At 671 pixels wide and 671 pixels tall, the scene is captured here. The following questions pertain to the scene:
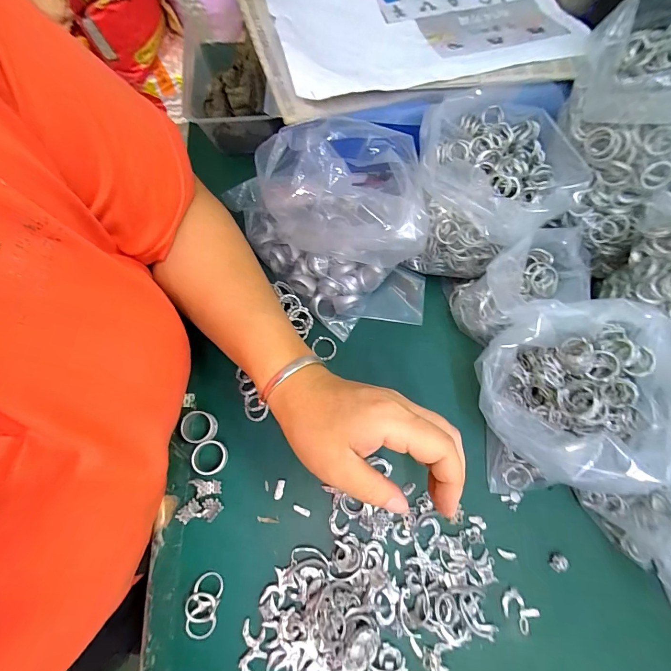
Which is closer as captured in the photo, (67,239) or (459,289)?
(67,239)

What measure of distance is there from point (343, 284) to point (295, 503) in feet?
0.666

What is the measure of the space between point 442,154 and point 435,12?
210mm

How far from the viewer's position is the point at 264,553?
0.277 meters

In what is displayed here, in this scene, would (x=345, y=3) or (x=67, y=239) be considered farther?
(x=345, y=3)

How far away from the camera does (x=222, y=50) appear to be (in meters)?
0.477

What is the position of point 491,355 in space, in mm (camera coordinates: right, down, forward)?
(118, 15, 253)

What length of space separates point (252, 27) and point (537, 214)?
1.092ft

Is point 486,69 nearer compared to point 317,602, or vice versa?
point 317,602

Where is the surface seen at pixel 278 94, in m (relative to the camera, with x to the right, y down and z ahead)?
(-0.053, -0.224, 0.316)

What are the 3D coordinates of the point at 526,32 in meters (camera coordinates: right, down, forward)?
(0.193, -0.306, 0.344)

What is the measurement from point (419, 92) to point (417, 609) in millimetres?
448

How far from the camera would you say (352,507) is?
28.8 cm

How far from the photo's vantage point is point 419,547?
278 millimetres

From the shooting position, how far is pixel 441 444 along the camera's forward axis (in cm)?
18.6

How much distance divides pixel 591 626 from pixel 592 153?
39.0cm

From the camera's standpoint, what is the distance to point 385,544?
281 mm

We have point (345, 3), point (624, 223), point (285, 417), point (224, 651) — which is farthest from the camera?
point (345, 3)

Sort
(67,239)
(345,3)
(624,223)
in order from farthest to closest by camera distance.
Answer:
(345,3) → (624,223) → (67,239)

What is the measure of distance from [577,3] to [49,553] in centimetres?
63.2

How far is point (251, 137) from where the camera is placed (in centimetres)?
39.0

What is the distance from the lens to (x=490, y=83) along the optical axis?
0.316 meters

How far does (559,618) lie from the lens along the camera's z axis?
0.273 meters
